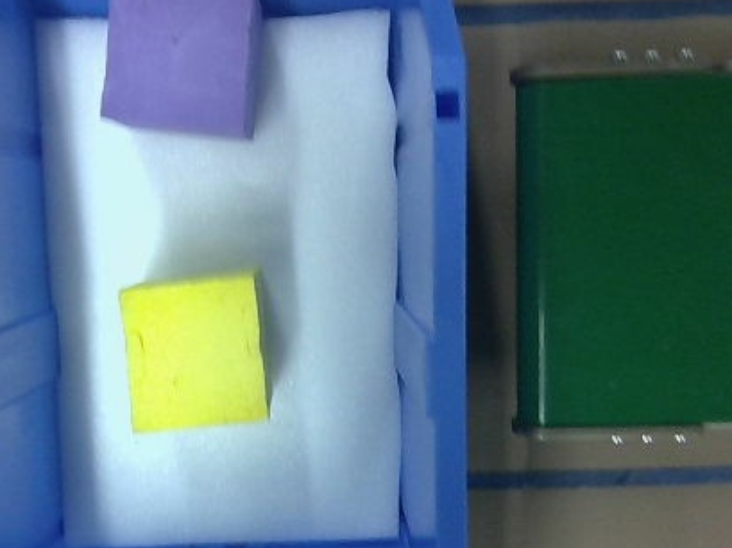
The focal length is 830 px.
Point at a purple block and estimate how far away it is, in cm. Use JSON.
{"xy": [179, 51], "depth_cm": 35.8}
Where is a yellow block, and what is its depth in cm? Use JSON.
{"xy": [195, 353], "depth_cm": 35.3}
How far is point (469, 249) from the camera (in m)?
0.43
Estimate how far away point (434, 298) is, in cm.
30.3
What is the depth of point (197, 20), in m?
0.36
